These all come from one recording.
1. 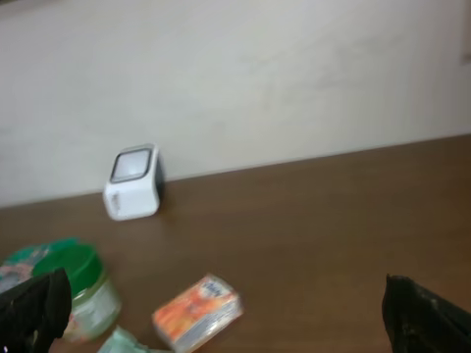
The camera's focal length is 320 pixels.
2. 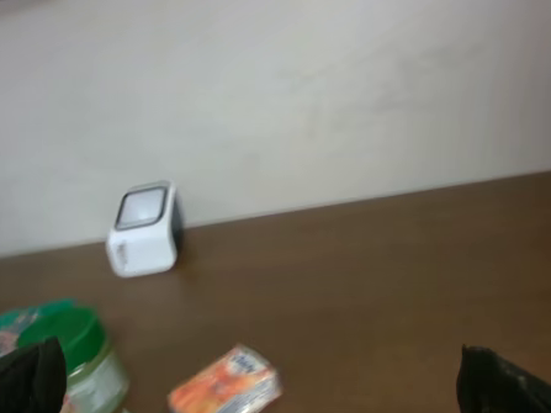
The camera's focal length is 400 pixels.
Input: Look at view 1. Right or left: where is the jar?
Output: left
